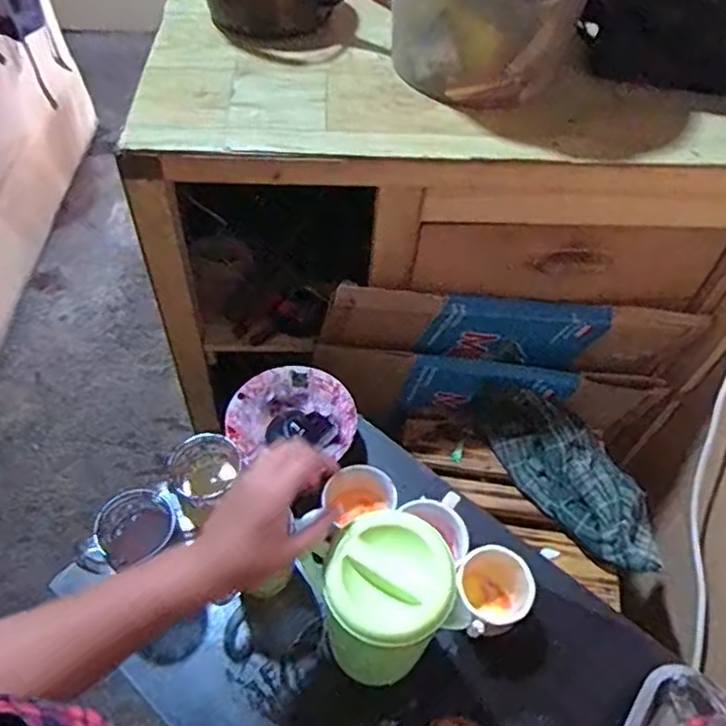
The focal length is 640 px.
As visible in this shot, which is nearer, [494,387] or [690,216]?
[690,216]

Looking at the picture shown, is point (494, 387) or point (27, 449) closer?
point (494, 387)

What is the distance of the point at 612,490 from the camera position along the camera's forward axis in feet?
2.936

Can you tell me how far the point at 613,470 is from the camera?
2.996 feet

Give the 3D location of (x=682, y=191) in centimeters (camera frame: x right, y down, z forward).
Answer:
(36.9, -19.9, 73.9)

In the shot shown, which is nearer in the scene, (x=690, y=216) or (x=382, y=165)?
(x=382, y=165)

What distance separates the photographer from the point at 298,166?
0.714 meters

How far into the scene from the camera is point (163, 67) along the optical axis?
0.803 m

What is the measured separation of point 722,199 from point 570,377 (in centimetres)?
31.2

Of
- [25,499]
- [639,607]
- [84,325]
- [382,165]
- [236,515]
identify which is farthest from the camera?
[84,325]

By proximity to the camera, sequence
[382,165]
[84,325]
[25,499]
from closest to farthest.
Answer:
[382,165] → [25,499] → [84,325]

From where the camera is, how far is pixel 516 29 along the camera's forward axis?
0.688 m

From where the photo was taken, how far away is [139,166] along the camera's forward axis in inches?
27.76

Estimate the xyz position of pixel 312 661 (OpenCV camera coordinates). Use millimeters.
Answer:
(-53, 313, 670)

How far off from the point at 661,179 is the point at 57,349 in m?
1.786

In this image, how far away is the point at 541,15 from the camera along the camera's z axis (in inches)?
26.79

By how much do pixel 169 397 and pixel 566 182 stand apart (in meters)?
1.411

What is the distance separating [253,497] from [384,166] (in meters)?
0.406

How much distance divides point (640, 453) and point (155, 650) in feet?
2.859

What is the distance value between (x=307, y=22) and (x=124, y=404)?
1.306 metres

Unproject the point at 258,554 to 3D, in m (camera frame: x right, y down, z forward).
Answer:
(-0.080, 0.145, 0.485)

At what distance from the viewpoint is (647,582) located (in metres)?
1.111

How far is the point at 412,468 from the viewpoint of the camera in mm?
800
